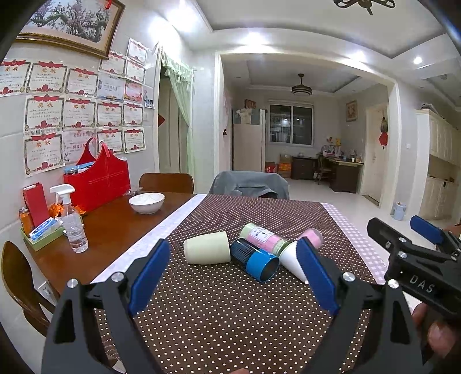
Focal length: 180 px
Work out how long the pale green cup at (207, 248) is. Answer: 4 inches
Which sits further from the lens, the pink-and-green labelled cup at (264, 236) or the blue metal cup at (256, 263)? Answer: the pink-and-green labelled cup
